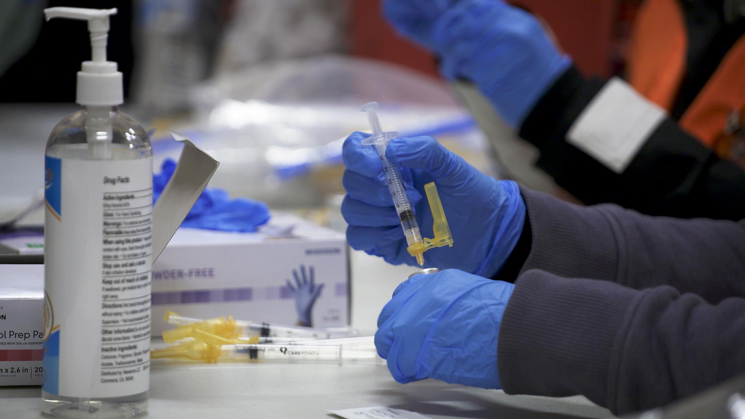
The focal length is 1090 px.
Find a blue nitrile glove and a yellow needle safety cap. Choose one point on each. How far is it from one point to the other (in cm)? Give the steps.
Blue nitrile glove: at (459, 194), depth ≈ 76.6 cm
Yellow needle safety cap: at (436, 226), depth ≈ 73.2 cm
Offset across the image ≈ 2.9 cm
Depth offset = 76.6 − 73.2 = 3.4 cm
Total distance = √(offset across the image² + depth offset²) = √(2.9² + 3.4²) = 4.5 cm
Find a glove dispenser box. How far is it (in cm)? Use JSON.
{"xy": [255, 276], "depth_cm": 81.8}
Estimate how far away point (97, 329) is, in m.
0.61
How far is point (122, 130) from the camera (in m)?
0.62
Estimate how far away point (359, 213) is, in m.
0.78
